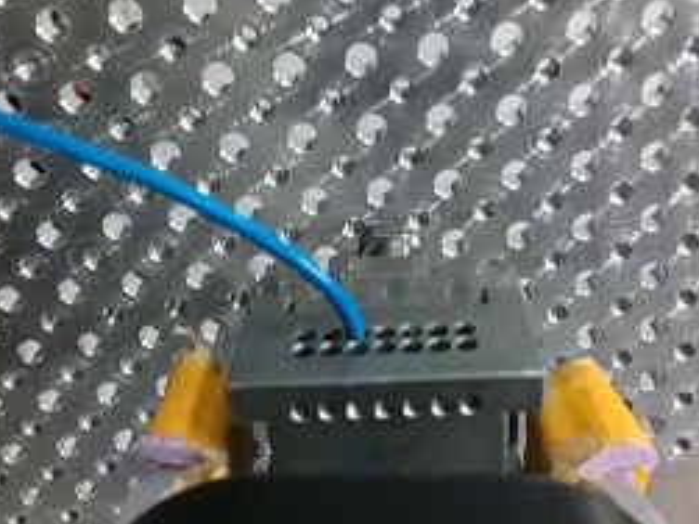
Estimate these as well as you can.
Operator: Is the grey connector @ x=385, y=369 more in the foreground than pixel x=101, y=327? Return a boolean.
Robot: True
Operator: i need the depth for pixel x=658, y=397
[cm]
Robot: 28.0 cm.
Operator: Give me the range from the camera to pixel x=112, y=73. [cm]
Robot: 23.3 cm.
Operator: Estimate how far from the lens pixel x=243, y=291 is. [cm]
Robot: 26.5 cm.
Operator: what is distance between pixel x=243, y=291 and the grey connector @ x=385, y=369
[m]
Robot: 0.159 m.
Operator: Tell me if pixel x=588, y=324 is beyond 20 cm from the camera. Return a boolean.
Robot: True
